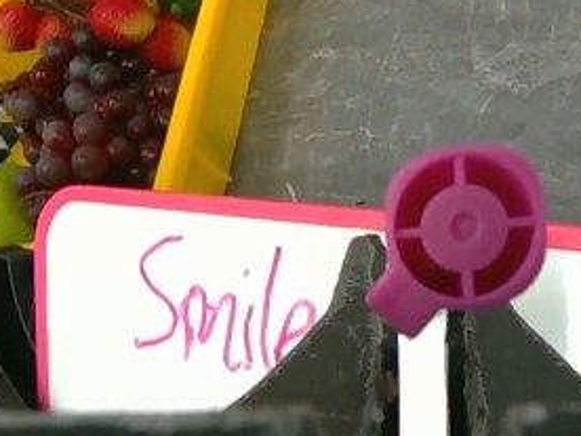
[request] What is the range offset of the surface at (x=175, y=342) behind the surface at (x=485, y=314), in cm? Roughly is fine.
[reply] around 17 centimeters
[request] What's the z-distance of the surface at (x=327, y=85) from the camera, in cm? Roughly is fine.
[reply] around 52 centimeters
[request] Does the surface at (x=430, y=228) or the surface at (x=123, y=64) sit farther from the camera?
[reply] the surface at (x=123, y=64)
[request] Depth reading at the surface at (x=426, y=114), in cm? Roughly is fine.
[reply] around 46 centimeters
[request] What is the true 3D distance from the surface at (x=426, y=114) to the surface at (x=327, y=85), in cm? Roughly is fine.
[reply] around 8 centimeters
[request] So how far away from us is the surface at (x=342, y=373) in this picture, in cm? Roughly is fine.
[reply] around 10 centimeters
